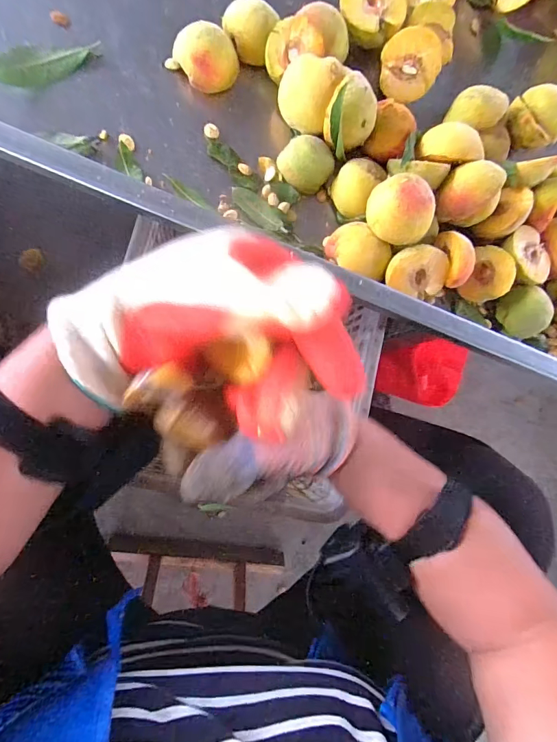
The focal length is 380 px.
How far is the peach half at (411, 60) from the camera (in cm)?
40.5
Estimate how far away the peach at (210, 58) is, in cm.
36.5
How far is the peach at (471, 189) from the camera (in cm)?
37.4
